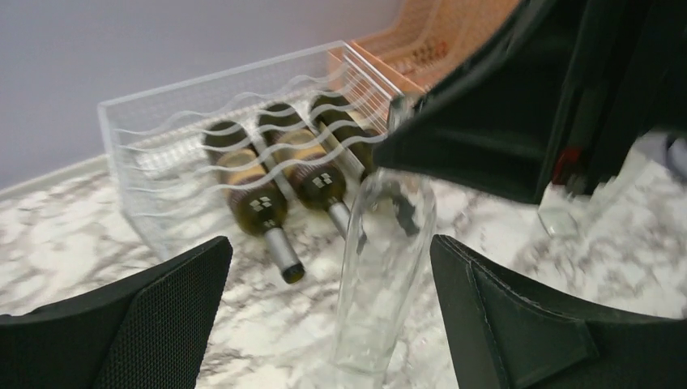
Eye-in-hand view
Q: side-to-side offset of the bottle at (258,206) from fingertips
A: 0.104 m to the left
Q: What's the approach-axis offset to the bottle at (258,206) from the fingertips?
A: 0.203 m
